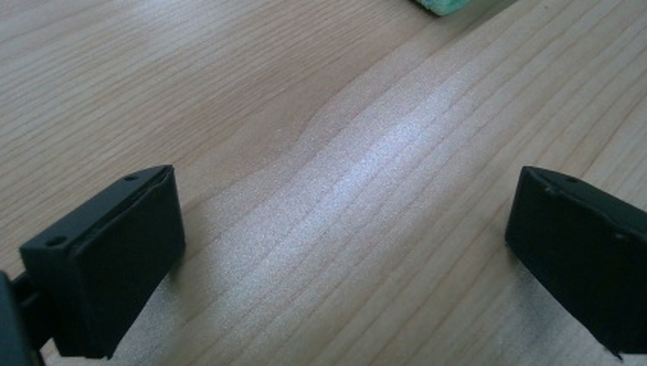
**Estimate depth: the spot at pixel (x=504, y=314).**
about 89 millimetres

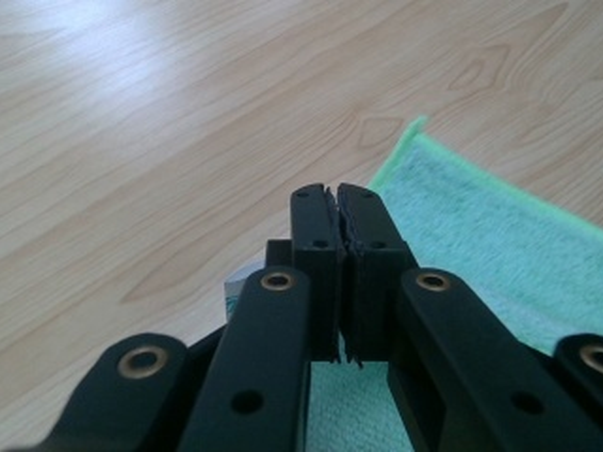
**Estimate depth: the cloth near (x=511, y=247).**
about 176 millimetres

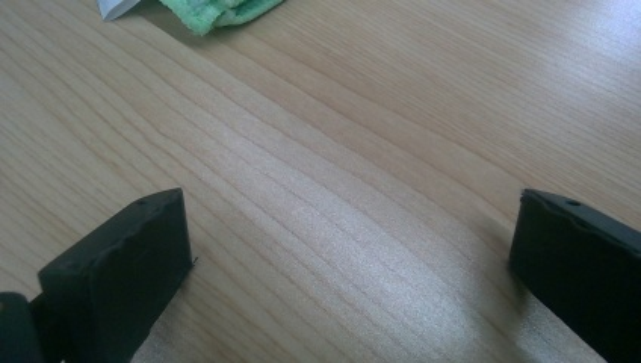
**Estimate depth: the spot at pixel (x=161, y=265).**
about 71 millimetres

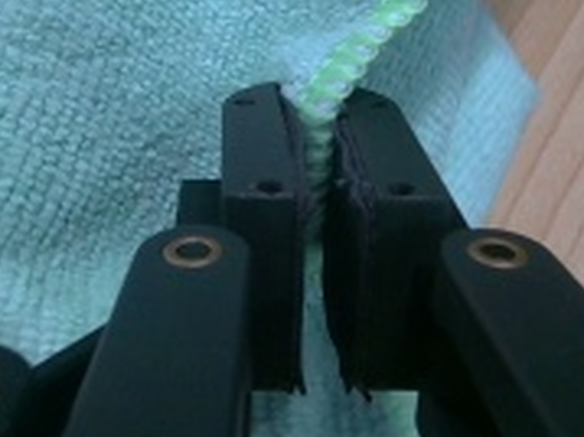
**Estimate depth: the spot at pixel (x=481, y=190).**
about 145 millimetres

